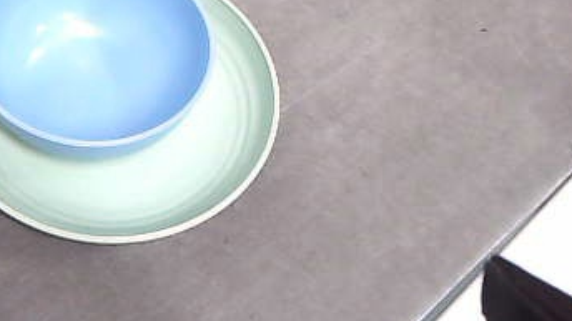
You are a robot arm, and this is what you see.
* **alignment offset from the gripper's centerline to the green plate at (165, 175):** 3 centimeters left, 12 centimeters down.
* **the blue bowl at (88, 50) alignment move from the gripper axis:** 8 centimeters left, 7 centimeters down.
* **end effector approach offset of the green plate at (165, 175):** 29 centimeters.
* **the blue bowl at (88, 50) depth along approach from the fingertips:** 36 centimeters.
